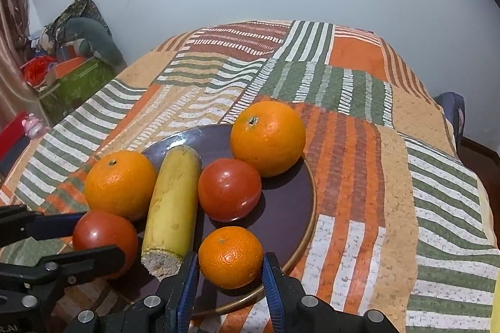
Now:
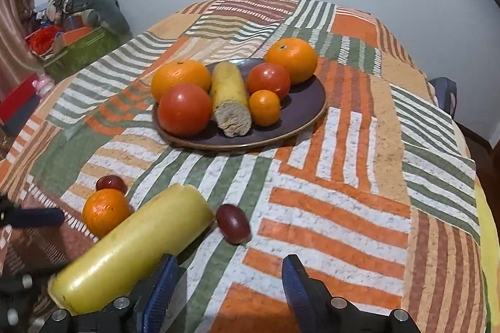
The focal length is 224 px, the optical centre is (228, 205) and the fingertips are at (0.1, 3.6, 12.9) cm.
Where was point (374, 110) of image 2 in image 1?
[384, 206]
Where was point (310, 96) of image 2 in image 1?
[292, 203]
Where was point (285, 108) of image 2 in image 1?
[256, 221]
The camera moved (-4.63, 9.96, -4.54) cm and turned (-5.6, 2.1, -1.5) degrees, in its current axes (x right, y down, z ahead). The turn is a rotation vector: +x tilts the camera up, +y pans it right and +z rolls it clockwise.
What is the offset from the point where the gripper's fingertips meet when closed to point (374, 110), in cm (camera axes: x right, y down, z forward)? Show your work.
In image 1: (384, 206)
Lens distortion: too large to triangulate
Depth by eye ≈ 20.1 cm
Right of the camera ≈ 16.9 cm
Down from the camera ≈ -11.0 cm
Offset = (right, down, depth) - fingertips = (16.9, -11.0, 20.1) - (0.1, 3.6, 12.9) = (16.8, -14.6, 7.2) cm
Is that point where the fingertips would close? no
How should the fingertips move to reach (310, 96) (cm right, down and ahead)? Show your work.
In image 1: (292, 203)
Lens distortion: too large to triangulate
Depth by eye ≈ 20.5 cm
Right of the camera ≈ 8.6 cm
Down from the camera ≈ -11.5 cm
Offset = (right, down, depth) - fingertips = (8.6, -11.5, 20.5) - (0.1, 3.6, 12.9) = (8.5, -15.1, 7.6) cm
Is that point where the fingertips would close? no
